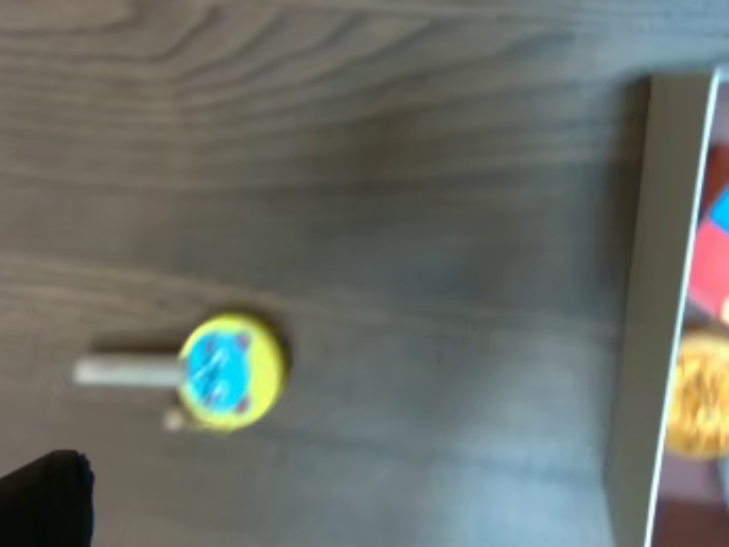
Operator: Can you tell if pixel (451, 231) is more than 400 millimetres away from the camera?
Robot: No
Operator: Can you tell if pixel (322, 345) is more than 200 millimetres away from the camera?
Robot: Yes
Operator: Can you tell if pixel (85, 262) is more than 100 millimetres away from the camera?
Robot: Yes
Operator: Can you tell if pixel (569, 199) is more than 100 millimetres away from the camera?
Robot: Yes
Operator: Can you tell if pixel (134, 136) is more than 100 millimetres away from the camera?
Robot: Yes
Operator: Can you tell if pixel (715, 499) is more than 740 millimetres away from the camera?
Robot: No
